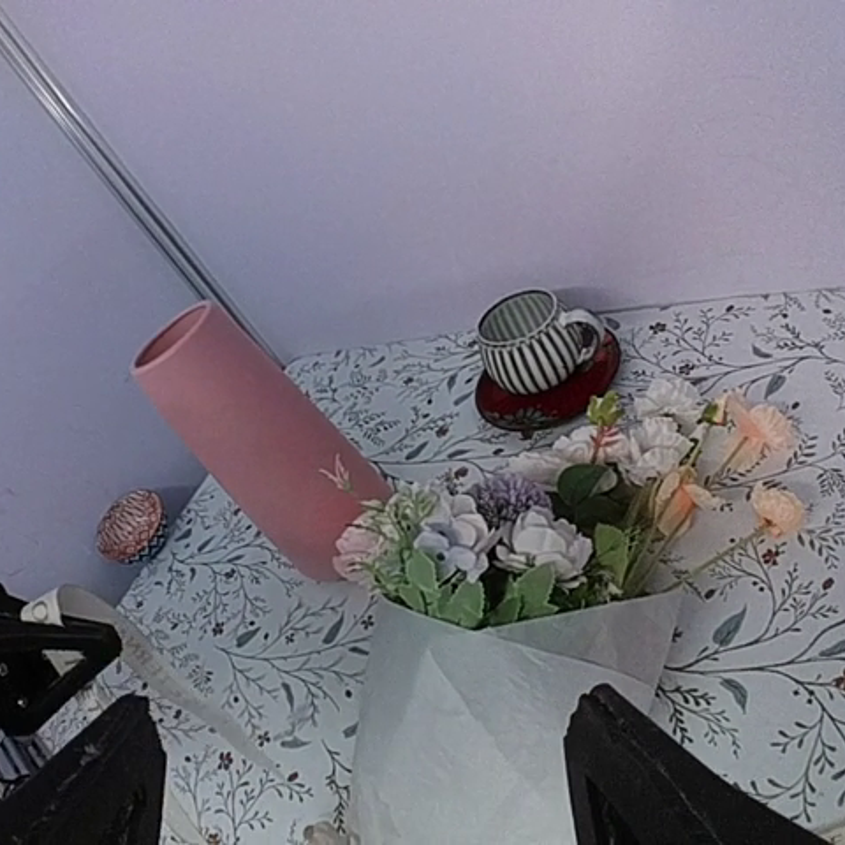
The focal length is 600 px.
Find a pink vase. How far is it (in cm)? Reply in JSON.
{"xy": [222, 395], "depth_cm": 44.6}
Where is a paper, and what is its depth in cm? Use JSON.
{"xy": [465, 708], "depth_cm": 30.6}
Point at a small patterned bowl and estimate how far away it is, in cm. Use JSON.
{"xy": [132, 529], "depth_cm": 79.3}
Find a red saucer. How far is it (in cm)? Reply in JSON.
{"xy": [513, 412], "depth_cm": 57.9}
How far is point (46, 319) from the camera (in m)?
0.76
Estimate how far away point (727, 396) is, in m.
0.38
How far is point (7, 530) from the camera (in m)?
0.71
